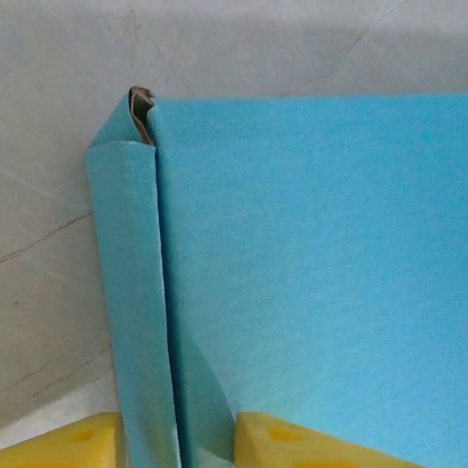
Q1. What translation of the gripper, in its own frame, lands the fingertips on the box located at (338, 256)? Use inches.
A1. It needs 1.6 inches right, 1.1 inches up and 1.3 inches forward.

